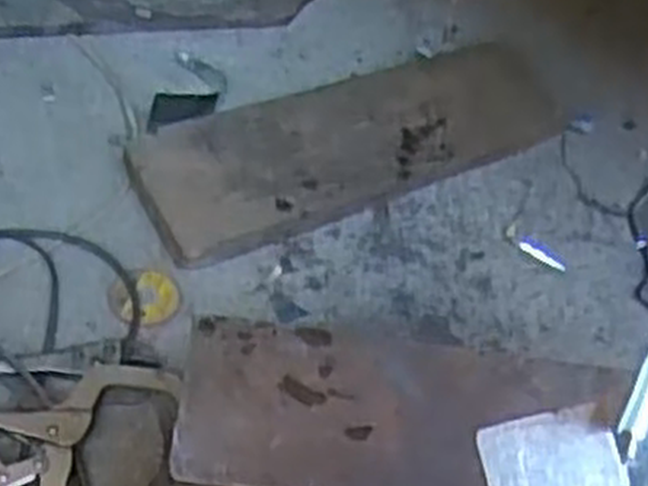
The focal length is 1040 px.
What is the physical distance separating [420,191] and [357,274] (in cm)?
12.8

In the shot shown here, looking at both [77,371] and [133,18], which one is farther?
[133,18]

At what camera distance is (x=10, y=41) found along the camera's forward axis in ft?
3.954

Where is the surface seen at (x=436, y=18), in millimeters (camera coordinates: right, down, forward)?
(138, -283, 1358)

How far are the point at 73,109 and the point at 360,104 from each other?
31.7cm

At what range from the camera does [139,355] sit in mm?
933

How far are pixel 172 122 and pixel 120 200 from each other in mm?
101

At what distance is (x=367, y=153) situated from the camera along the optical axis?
3.684 ft

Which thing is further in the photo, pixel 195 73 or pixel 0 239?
pixel 195 73

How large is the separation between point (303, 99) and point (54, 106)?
10.93 inches

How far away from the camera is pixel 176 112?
111.7cm

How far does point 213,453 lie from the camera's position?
61.3 centimetres

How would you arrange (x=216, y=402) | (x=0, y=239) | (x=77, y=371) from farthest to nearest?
(x=0, y=239) > (x=77, y=371) > (x=216, y=402)

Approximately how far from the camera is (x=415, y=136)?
114.8cm

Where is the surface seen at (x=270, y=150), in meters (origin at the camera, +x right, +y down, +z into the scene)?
(-0.057, -0.097, 1.099)

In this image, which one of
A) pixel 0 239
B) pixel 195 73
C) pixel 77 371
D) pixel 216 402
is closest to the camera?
pixel 216 402

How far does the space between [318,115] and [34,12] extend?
374mm

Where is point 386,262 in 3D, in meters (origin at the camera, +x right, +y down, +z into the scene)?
(0.063, 0.020, 1.083)

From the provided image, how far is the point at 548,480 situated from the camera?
214mm

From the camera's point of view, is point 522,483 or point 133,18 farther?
point 133,18

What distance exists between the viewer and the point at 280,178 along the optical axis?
107.8 centimetres

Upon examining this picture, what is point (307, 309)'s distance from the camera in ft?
3.351

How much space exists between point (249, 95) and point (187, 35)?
121 mm
